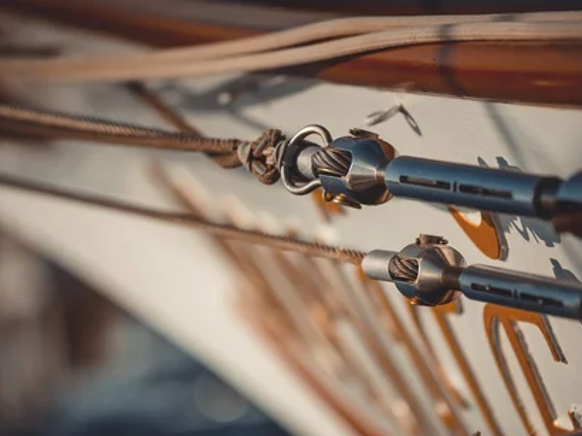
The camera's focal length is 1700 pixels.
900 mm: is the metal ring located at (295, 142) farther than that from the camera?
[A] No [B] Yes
[B] Yes
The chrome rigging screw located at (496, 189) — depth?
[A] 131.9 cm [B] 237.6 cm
[A] 131.9 cm
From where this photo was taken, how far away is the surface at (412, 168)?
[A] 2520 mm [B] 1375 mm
[B] 1375 mm
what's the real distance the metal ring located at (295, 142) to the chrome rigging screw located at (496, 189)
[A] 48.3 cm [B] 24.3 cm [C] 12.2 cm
[B] 24.3 cm
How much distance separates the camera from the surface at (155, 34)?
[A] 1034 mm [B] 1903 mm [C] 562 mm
[B] 1903 mm
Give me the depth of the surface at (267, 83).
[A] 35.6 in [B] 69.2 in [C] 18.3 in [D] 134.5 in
[B] 69.2 in
